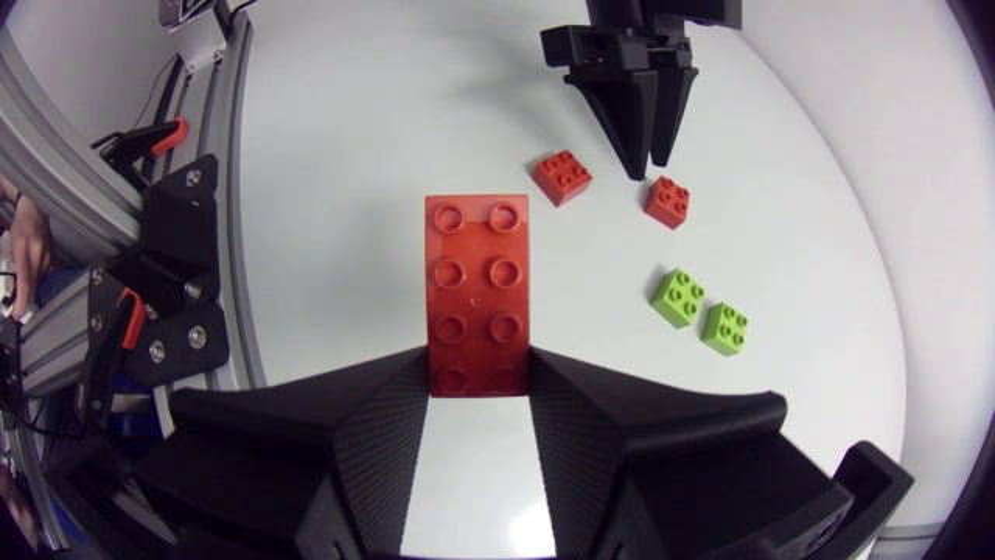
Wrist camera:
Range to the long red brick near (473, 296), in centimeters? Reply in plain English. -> Looking through the camera, the long red brick near (473, 296) is about 10.8 centimeters away.
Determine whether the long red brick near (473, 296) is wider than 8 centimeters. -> Nope.
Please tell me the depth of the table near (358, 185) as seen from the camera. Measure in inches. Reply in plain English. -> The table near (358, 185) sits 9.8 inches from the camera.
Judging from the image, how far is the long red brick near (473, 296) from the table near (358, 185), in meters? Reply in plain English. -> Measured point to point, the long red brick near (473, 296) and the table near (358, 185) are 0.180 meters apart.
